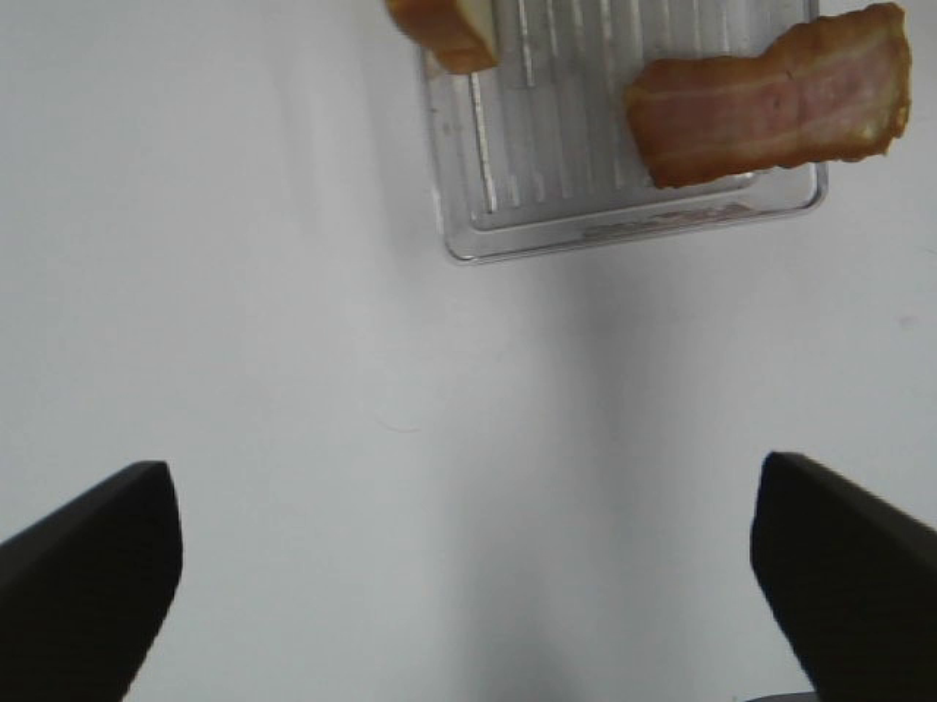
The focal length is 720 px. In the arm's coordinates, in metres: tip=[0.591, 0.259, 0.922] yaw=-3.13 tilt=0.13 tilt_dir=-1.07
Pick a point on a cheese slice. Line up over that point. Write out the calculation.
Cheese slice: pixel (450, 28)
Where the gripper would land: (485, 280)
Error right in the image ≈ -0.011 m
Error up in the image ≈ 0.090 m
Image right, in the arm's axes = (cos(yaw), sin(yaw)) = (cos(-3.13), sin(-3.13)) = (-1.000, -0.012)
Image up, in the arm's axes = (-sin(yaw), cos(yaw)) = (0.012, -1.000)
Move = error right × image right + error up × image up = -0.011 × (-1.000, -0.012) + 0.090 × (0.012, -1.000) = (0.012, -0.090) m
Target = tip + move = (0.591, 0.259) + (0.012, -0.090) = (0.603, 0.169) m
Distance to move = √(0.012² + (-0.090)²) = 0.091 m
Already lined up (within 0.02 m)? 0.091 ≥ 0.02, so no
